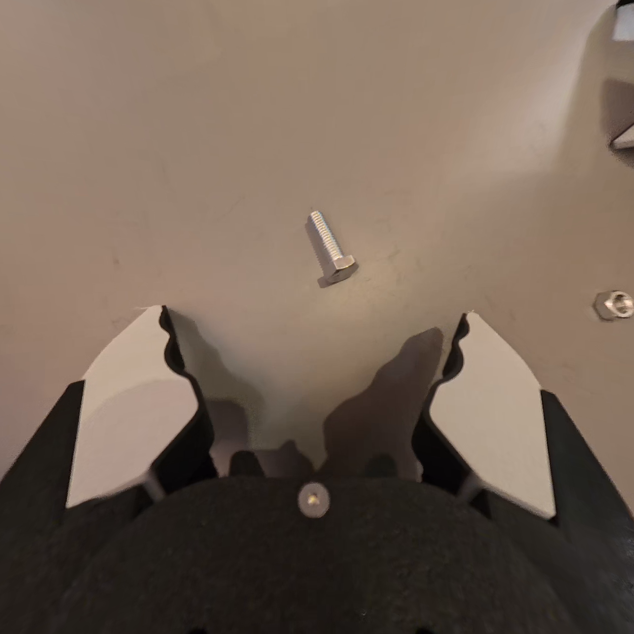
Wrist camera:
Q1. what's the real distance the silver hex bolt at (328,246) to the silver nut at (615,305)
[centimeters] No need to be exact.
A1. 18 centimeters

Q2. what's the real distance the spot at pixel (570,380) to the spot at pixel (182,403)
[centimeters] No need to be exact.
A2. 20 centimeters

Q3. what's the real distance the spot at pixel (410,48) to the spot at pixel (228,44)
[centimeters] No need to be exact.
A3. 12 centimeters

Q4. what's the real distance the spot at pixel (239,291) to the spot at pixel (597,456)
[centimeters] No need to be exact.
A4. 22 centimeters

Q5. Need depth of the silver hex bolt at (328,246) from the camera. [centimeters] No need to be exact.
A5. 14 centimeters

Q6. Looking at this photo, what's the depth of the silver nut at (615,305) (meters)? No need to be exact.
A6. 0.16 meters

